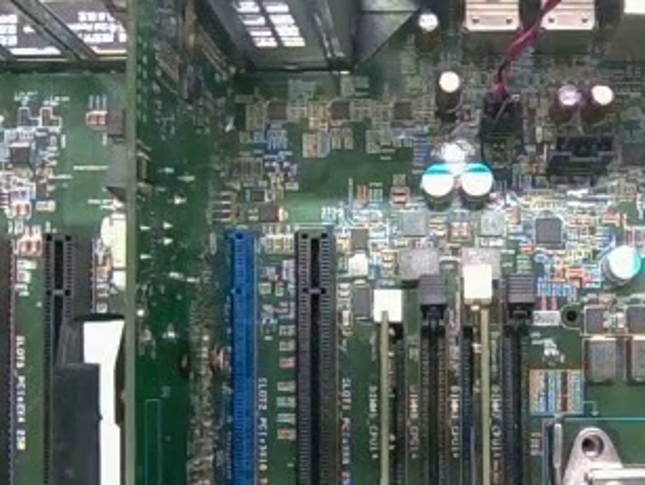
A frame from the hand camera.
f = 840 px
Q: What depth would a depth sensor at the camera report for pixel (7, 227)? (in cm) Digits only.
A: 22.4
Q: What's the depth to pixel (625, 236)? (in cm) Digits only.
A: 20.1
Q: Who's closer to the camera, pixel (188, 124) or pixel (330, 169)?
A: pixel (188, 124)
Q: Estimate the true distance between pixel (330, 169) and pixel (7, 227). (in cm) Digits only.
A: 8.2
Q: From pixel (120, 278), how far is pixel (604, 124)? (in cm) Digits only.
A: 12.6
Q: Looking at this photo, what's the depth of pixel (604, 124)? (in cm) Digits only.
A: 20.6
Q: distance from camera to pixel (566, 141)? (in cm) Digits only.
A: 19.6
